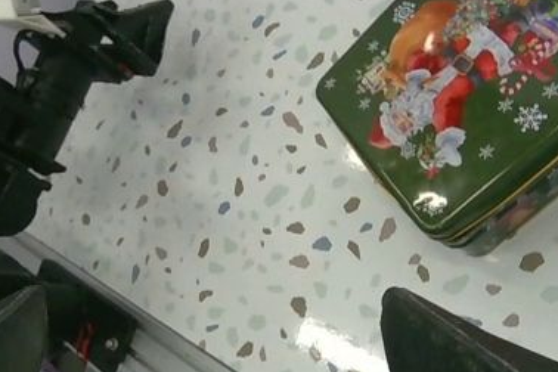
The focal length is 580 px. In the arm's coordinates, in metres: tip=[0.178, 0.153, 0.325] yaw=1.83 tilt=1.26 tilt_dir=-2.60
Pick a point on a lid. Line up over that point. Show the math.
Lid: pixel (507, 53)
Going straight down, the gripper lands at: (533, 353)
Offset right in the image ≈ 0.026 m (measured in the arm's xy plane; from this camera angle, the point appears left of the landing spot)
Offset up in the image ≈ 0.178 m
Image right, in the arm's axes = (cos(yaw), sin(yaw)) = (cos(1.83), sin(1.83)) = (-0.256, 0.967)
Image up, in the arm's axes = (-sin(yaw), cos(yaw)) = (-0.967, -0.256)
Move = offset right × image right + offset up × image up = 0.026 × (-0.256, 0.967) + 0.178 × (-0.967, -0.256) = (-0.179, -0.020) m
Target = tip + move = (0.178, 0.153) + (-0.179, -0.020) = (-0.001, 0.133) m
Length of the move = √((-0.179)² + (-0.020)²) = 0.180 m
Lined up already (within 0.02 m)? 0.180 ≥ 0.02, so no
